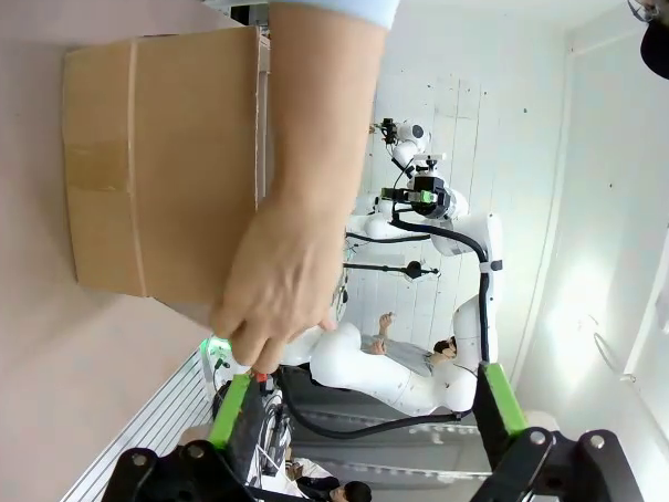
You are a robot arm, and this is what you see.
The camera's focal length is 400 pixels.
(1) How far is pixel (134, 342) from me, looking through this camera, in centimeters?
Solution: 49.1
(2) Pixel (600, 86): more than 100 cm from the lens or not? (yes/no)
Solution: Yes.
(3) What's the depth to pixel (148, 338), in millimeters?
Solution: 524
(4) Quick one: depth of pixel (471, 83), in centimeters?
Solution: 262.4
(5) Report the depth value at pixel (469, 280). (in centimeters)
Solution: 310.0
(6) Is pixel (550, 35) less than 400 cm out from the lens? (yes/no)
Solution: Yes.
